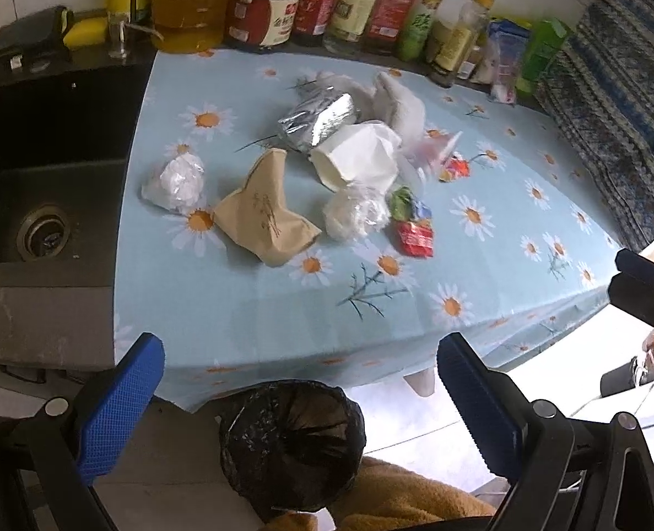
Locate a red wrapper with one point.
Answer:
[414, 237]

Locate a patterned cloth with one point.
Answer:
[632,94]

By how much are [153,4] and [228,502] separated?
119.5cm

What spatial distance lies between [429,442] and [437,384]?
235 mm

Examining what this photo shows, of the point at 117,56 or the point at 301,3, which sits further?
the point at 301,3

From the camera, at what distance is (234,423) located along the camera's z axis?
0.50 metres

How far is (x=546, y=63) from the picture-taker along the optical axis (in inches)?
22.75

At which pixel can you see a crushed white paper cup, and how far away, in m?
[356, 155], 0.318 m

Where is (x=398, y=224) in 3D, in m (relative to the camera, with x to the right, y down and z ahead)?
(0.069, -0.038, 0.321)

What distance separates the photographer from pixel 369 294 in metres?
0.30

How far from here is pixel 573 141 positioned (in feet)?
2.04

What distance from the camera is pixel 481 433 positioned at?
3.18 inches

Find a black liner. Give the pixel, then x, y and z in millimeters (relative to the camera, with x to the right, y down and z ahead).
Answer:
[293,448], at (-63, 384, 637)

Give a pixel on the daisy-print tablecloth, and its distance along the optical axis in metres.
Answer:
(246, 305), 0.260 metres

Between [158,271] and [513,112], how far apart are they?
703 mm

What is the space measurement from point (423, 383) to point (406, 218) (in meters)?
1.05

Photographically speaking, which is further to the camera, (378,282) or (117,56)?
(117,56)

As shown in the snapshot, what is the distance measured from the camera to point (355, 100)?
0.35 m

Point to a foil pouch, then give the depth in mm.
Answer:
[317, 120], 309 mm

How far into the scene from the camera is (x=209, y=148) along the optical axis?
1.040ft

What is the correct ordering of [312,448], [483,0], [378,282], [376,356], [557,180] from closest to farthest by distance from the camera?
1. [378,282]
2. [376,356]
3. [483,0]
4. [557,180]
5. [312,448]

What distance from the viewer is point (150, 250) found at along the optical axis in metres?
0.25

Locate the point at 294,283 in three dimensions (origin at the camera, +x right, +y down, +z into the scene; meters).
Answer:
(-0.027, 0.015, 0.281)
